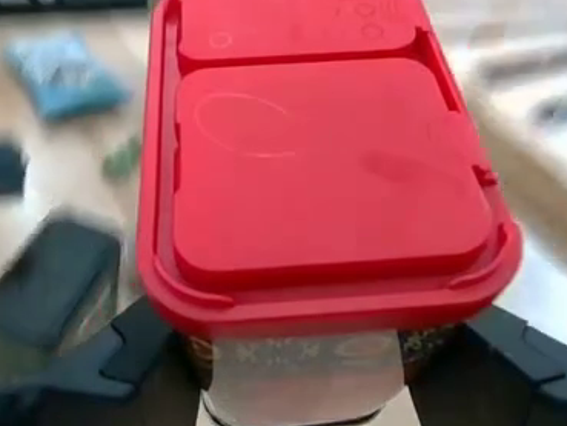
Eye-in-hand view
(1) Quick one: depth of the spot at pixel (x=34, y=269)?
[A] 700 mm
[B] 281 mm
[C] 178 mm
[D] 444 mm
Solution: C
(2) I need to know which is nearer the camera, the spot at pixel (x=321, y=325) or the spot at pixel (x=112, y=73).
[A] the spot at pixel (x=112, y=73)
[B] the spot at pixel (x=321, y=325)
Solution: B
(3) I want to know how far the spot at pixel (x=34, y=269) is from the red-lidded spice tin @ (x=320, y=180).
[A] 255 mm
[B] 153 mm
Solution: B
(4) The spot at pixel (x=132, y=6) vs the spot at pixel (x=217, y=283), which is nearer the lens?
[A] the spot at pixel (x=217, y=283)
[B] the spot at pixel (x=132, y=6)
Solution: A
